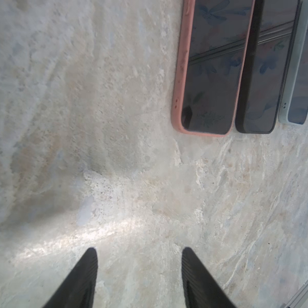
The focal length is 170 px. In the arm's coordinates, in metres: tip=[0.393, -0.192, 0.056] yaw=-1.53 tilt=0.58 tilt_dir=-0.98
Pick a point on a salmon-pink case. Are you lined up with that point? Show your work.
Salmon-pink case: at (182, 67)
Spot straight below the gripper: (108, 219)
Gap right in the image: about 0.059 m
Gap up in the image: about 0.108 m
Image right, in the arm's axes = (cos(yaw), sin(yaw)) = (cos(-1.53), sin(-1.53)) = (0.041, -0.999)
Image up, in the arm's axes = (-sin(yaw), cos(yaw)) = (0.999, 0.041)
Move = gap right * image right + gap up * image up = 0.059 * (0.041, -0.999) + 0.108 * (0.999, 0.041) = (0.110, -0.055) m
New position = tip + move = (0.393, -0.192) + (0.110, -0.055) = (0.503, -0.247) m
Distance to move = sqrt(0.110^2 + (-0.055)^2) = 0.123 m
Lined up (within 0.02 m)? 0.123 >= 0.02, so no
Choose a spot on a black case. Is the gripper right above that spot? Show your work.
Black case: at (250, 66)
Spot straight below the gripper: (108, 219)
Gap right in the image: about 0.155 m
Gap up in the image: about 0.123 m
Image right, in the arm's axes = (cos(yaw), sin(yaw)) = (cos(-1.53), sin(-1.53)) = (0.041, -0.999)
Image up, in the arm's axes = (-sin(yaw), cos(yaw)) = (0.999, 0.041)
Move = gap right * image right + gap up * image up = 0.155 * (0.041, -0.999) + 0.123 * (0.999, 0.041) = (0.129, -0.150) m
New position = tip + move = (0.393, -0.192) + (0.129, -0.150) = (0.522, -0.342) m
Distance to move = sqrt(0.129^2 + (-0.150)^2) = 0.198 m
Lined up (within 0.02 m)? 0.198 >= 0.02, so no
